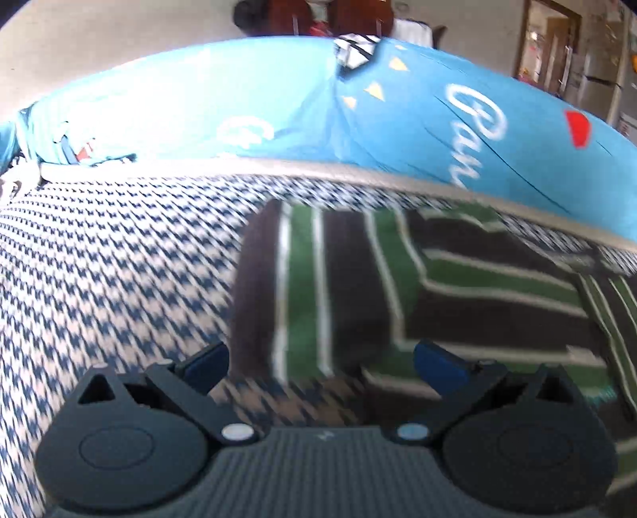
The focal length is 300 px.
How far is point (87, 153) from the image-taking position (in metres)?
0.38

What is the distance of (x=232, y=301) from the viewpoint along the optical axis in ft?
0.72

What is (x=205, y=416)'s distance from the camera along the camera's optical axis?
6.3 cm

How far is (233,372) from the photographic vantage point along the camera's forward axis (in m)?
0.18

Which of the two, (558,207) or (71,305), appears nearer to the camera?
(71,305)

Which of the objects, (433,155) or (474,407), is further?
(433,155)

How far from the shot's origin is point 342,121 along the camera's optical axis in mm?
324

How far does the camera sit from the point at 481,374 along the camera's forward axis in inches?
3.20

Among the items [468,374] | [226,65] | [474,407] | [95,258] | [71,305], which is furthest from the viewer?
[226,65]

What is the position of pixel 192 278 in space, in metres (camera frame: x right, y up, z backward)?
(-0.111, -0.002, -0.233)

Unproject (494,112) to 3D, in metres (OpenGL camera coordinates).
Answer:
(0.212, 0.204, -0.286)

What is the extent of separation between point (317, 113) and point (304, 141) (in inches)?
1.55

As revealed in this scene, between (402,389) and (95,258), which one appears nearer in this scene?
(402,389)

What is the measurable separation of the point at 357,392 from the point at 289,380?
44 mm

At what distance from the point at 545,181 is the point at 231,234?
0.40m

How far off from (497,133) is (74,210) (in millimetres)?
578

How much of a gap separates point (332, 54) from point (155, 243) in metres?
0.30

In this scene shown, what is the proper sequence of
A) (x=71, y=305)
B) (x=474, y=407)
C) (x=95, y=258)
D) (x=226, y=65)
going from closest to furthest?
(x=474, y=407) < (x=71, y=305) < (x=95, y=258) < (x=226, y=65)

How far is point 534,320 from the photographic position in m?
0.20

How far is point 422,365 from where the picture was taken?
0.12m

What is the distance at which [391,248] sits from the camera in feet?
0.84

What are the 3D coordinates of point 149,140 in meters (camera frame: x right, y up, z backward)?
(-0.267, 0.206, -0.362)

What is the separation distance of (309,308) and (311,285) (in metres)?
0.02
